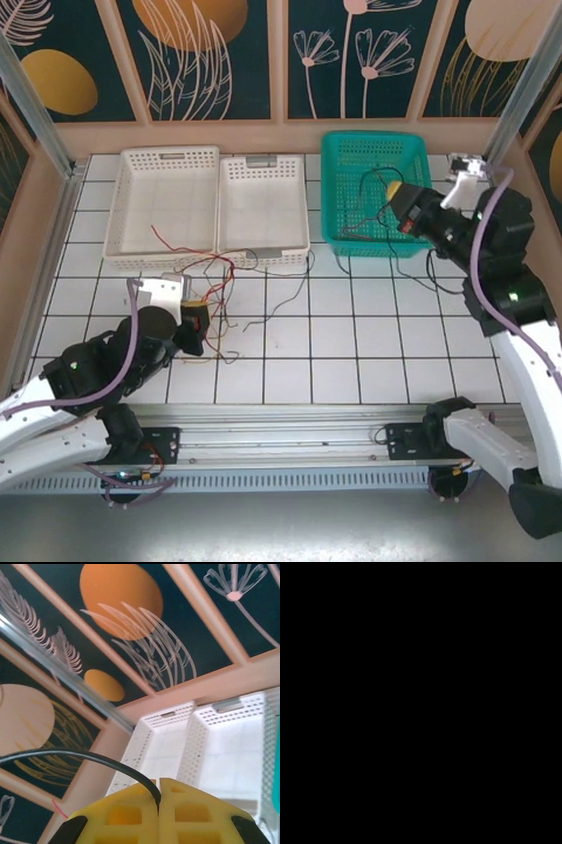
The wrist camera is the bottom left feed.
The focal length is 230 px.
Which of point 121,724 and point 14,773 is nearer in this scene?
point 14,773

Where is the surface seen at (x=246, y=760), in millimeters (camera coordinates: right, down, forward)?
(248, 133, 521)

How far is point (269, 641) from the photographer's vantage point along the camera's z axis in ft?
1.720

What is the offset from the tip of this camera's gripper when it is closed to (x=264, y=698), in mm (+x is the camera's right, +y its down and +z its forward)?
(272, -48, 407)

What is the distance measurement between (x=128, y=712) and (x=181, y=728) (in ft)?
1.026

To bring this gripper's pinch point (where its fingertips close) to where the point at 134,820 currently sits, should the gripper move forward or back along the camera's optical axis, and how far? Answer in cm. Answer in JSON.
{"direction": "back", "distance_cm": 2.2}

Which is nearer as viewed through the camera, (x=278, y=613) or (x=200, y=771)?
(x=278, y=613)

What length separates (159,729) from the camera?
85.8cm

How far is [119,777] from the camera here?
745mm

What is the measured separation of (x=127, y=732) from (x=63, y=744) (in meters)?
0.304

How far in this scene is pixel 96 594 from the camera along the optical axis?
0.612m

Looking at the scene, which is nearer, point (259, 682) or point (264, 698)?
point (264, 698)

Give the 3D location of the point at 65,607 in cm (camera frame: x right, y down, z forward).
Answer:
(-21.7, -28.3, 68.7)

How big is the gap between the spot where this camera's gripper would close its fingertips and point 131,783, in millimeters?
713

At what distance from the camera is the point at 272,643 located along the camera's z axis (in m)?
0.524

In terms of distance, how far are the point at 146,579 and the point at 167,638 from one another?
0.161 m

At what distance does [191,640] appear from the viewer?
1.989 feet

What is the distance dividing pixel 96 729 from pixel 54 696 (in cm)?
21.6

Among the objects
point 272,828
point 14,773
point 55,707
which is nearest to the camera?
point 272,828

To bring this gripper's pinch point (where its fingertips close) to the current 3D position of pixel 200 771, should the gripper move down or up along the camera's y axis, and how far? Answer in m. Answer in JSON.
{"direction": "down", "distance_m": 0.142}

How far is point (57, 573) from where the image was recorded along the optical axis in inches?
23.90

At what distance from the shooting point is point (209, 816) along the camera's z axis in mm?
65

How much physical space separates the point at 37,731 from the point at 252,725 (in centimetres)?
70.3

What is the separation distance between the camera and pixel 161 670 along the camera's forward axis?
73.9 centimetres

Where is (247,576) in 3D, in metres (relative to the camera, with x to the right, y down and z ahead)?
(0.212, -0.252, 0.443)

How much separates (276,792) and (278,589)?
381 mm

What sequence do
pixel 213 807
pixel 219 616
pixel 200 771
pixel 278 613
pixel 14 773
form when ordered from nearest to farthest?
1. pixel 213 807
2. pixel 278 613
3. pixel 219 616
4. pixel 200 771
5. pixel 14 773
